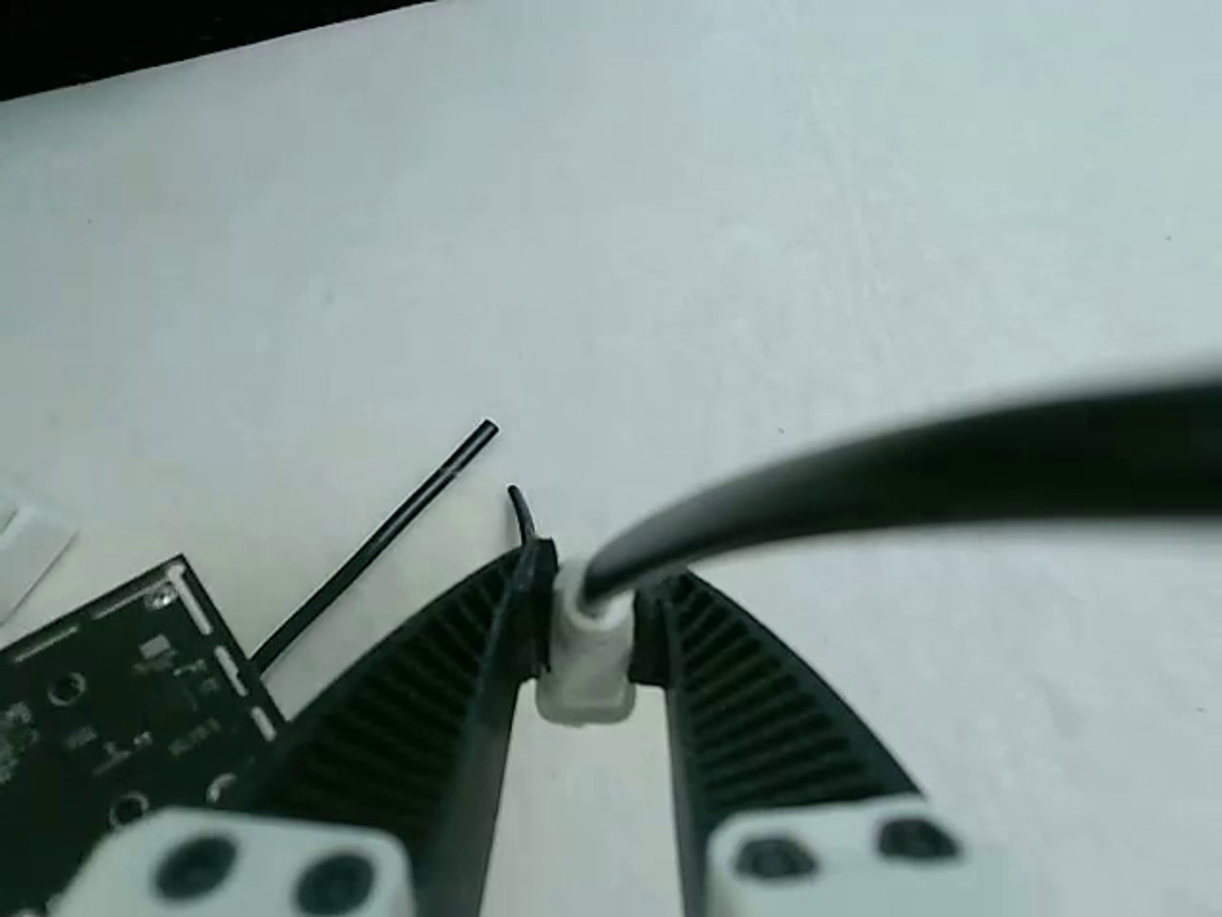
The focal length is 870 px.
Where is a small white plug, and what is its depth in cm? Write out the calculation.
Position in the image: (583, 660)
Endpoints: (550, 642), (632, 642)
Span in pixels = 632 − 550 = 82 px
Physical span ≈ 1.2 cm
Depth = focal length × physical span ÷ span in pixels = 870 × 1.2 ÷ 82 = 12.7 cm
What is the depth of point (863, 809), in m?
0.080
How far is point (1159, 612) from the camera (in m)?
0.212
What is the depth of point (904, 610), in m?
0.222
